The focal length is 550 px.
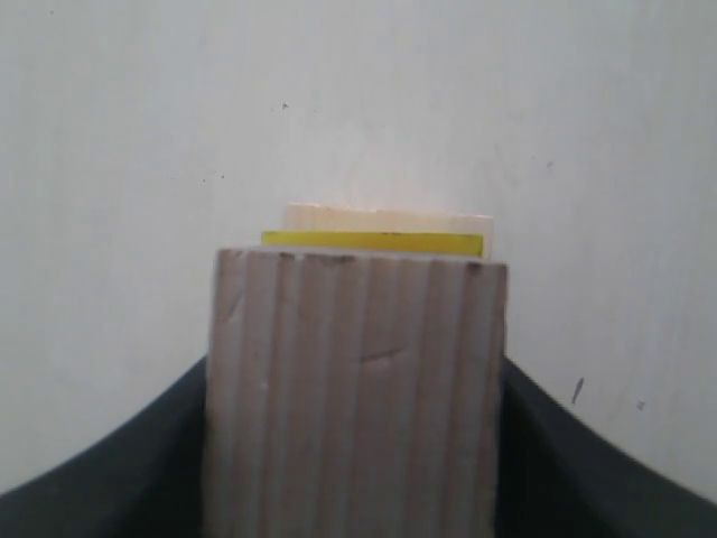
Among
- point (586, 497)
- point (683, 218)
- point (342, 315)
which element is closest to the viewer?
point (586, 497)

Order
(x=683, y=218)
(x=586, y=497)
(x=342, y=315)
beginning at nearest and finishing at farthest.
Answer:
(x=586, y=497)
(x=342, y=315)
(x=683, y=218)

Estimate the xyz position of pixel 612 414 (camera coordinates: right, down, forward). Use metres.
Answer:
(0.128, 0.085, 0.279)

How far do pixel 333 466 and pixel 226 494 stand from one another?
0.018 metres

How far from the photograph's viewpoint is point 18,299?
0.947 feet

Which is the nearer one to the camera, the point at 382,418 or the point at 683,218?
the point at 382,418

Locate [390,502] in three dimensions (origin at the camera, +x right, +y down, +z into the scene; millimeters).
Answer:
(5, 40, 87)

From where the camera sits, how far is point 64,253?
288 mm

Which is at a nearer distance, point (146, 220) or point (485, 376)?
point (485, 376)

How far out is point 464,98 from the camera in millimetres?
284

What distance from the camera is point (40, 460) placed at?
0.287 meters

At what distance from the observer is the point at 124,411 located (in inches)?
11.25

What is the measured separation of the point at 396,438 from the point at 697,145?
10.47 inches

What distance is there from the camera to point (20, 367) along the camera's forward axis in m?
0.288

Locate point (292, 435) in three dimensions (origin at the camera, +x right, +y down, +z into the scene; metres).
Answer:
(-0.010, 0.030, 0.087)

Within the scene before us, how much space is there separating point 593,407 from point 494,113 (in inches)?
6.15

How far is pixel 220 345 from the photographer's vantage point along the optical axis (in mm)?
89

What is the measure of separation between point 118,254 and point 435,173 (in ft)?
0.555

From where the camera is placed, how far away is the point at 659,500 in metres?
0.067

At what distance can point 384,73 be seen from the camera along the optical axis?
285 millimetres

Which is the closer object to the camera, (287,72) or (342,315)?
(342,315)

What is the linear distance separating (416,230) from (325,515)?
0.207m
